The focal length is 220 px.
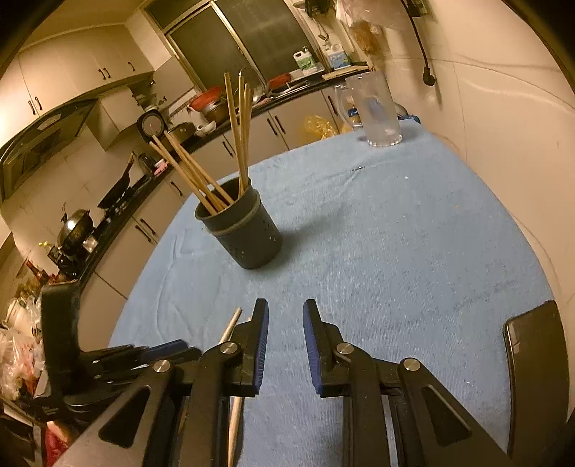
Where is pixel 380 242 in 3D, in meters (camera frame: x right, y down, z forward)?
(0.109, -0.007, 0.233)

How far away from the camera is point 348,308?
19.9 cm

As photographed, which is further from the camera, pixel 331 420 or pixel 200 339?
pixel 200 339

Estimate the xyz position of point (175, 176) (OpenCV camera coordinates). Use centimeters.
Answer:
(-75.1, -50.3, 134.5)

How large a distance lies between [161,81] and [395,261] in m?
2.37

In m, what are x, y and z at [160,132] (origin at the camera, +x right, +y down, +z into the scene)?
(-1.035, -0.973, 1.456)

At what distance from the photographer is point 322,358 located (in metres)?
0.07

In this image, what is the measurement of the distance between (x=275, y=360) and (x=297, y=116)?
140.4 centimetres

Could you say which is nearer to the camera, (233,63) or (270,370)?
(270,370)

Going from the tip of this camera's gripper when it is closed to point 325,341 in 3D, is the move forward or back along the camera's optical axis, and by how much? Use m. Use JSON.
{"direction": "back", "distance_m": 0.045}

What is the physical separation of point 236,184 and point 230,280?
0.13 m

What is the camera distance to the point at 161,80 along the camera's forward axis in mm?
1394

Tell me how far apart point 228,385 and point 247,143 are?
24.1cm

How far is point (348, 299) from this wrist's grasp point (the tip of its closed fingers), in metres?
0.10

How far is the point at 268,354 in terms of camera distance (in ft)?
0.66

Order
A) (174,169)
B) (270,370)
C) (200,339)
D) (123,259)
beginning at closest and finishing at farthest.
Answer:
(270,370) → (200,339) → (123,259) → (174,169)

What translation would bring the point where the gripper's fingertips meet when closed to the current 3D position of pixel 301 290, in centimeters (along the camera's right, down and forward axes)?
(1.9, 0.9, 10.9)

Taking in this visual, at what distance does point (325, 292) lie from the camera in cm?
22.3

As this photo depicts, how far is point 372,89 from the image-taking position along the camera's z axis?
0.965ft

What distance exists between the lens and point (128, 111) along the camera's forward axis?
3.844ft

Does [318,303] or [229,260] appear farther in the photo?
[229,260]

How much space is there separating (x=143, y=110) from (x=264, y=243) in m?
1.97

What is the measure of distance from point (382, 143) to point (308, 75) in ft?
5.17

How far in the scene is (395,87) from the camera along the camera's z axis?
0.69 m

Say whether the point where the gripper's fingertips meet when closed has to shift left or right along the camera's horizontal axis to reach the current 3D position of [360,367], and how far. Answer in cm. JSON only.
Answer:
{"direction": "right", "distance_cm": 2.6}

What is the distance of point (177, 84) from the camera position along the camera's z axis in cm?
145.0

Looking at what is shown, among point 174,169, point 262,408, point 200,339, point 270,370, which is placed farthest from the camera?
point 174,169
